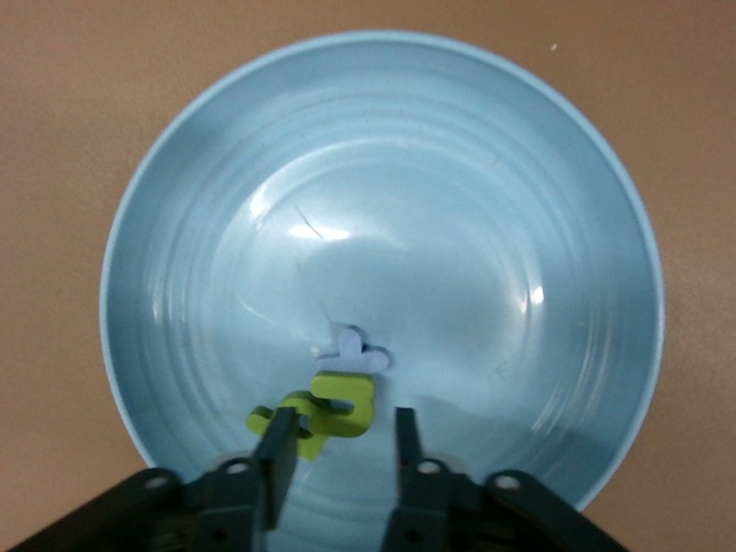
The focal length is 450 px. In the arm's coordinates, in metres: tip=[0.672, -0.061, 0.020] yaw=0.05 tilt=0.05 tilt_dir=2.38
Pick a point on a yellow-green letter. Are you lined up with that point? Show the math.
Yellow-green letter: pixel (331, 414)
Going straight down, the gripper lands at: (346, 437)
Offset right in the picture ~ -0.006 m
Offset up in the picture ~ 0.009 m
Picture right, in the arm's axes = (cos(yaw), sin(yaw)) = (cos(0.05), sin(0.05)) = (0.999, 0.050)
Picture up, in the arm's axes = (-sin(yaw), cos(yaw)) = (-0.050, 0.999)
Move = offset right * picture right + offset up * picture up = -0.006 * (0.999, 0.050) + 0.009 * (-0.050, 0.999) = (-0.006, 0.009) m
Target = tip + move = (0.672, -0.061) + (-0.006, 0.009) = (0.666, -0.052) m
Length of the move = sqrt((-0.006)**2 + 0.009**2) = 0.011 m
Lined up (within 0.02 m)? 0.011 < 0.02, so yes
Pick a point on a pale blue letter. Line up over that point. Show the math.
Pale blue letter: pixel (354, 349)
Going straight down, the gripper lands at: (346, 437)
Offset right in the picture ~ 0.004 m
Offset up in the picture ~ 0.034 m
Picture right, in the arm's axes = (cos(yaw), sin(yaw)) = (cos(0.05), sin(0.05)) = (0.999, 0.050)
Picture up, in the arm's axes = (-sin(yaw), cos(yaw)) = (-0.050, 0.999)
Move = offset right * picture right + offset up * picture up = 0.004 * (0.999, 0.050) + 0.034 * (-0.050, 0.999) = (0.002, 0.034) m
Target = tip + move = (0.672, -0.061) + (0.002, 0.034) = (0.674, -0.027) m
Length of the move = sqrt(0.002**2 + 0.034**2) = 0.034 m
Lined up to begin with (within 0.02 m)? 0.034 >= 0.02, so no
